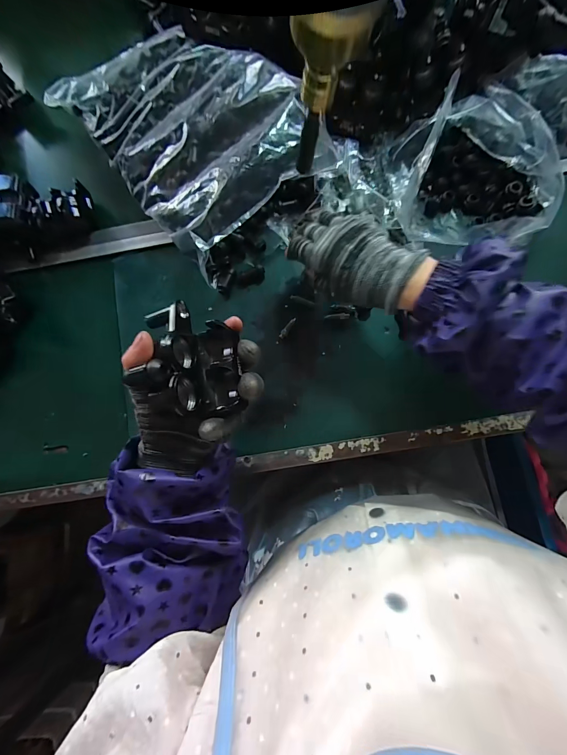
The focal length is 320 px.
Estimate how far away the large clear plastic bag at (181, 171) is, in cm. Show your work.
Endpoints: (47, 88), (227, 287)
Physical span ≈ 29.8 cm
Span in pixels = √((227 - 47)² + (287 - 88)²) = 268 px
Distance = focal length · physical span / span in pixels = 320 · 29.8 / 268 = 35.6 cm
